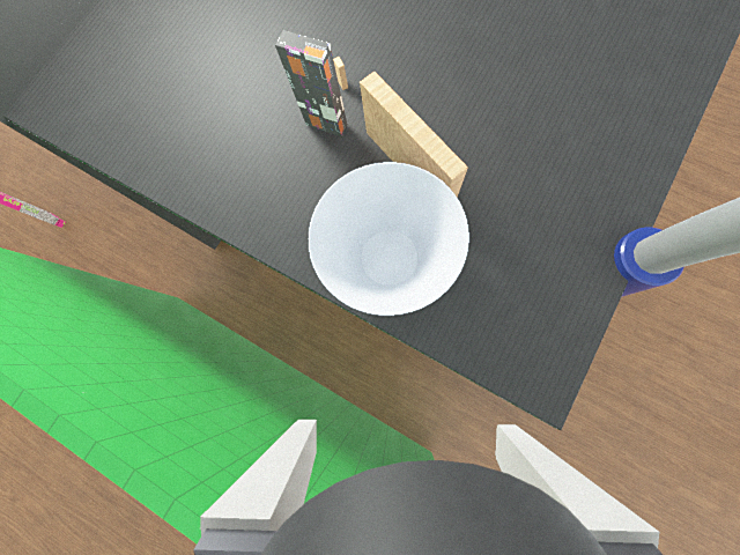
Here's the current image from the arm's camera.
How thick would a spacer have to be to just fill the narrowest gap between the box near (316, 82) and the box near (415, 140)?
Roughly 39 mm.
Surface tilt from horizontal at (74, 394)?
Roughly 90 degrees.
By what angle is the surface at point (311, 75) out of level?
Roughly 90 degrees.
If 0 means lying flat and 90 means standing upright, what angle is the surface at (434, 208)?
Roughly 62 degrees.
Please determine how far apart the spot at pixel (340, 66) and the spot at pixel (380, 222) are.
Roughly 273 mm.
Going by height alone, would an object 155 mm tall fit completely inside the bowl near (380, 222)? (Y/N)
N.
